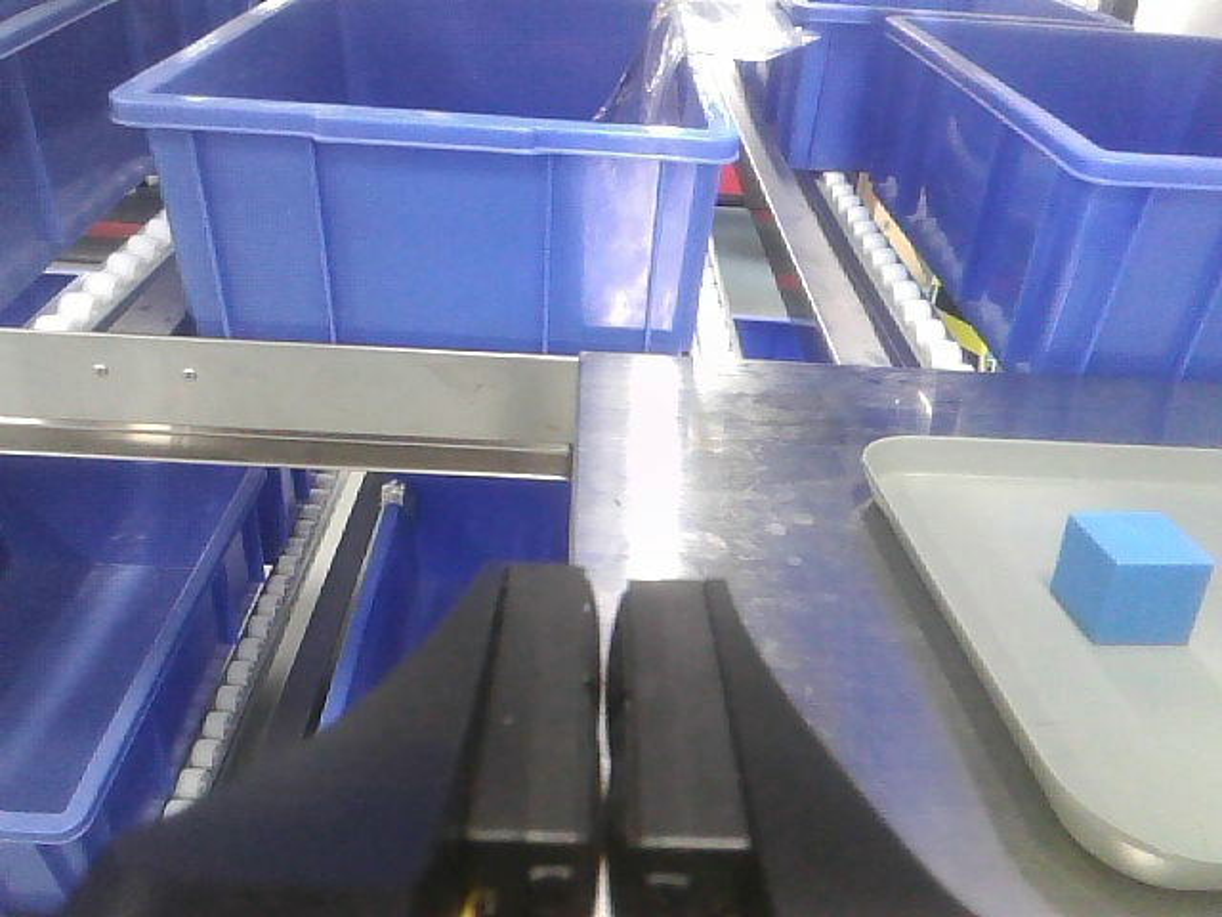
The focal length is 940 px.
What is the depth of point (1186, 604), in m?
0.329
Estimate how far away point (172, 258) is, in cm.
77.9
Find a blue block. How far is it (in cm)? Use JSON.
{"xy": [1129, 574], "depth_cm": 32.4}
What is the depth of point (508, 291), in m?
0.586
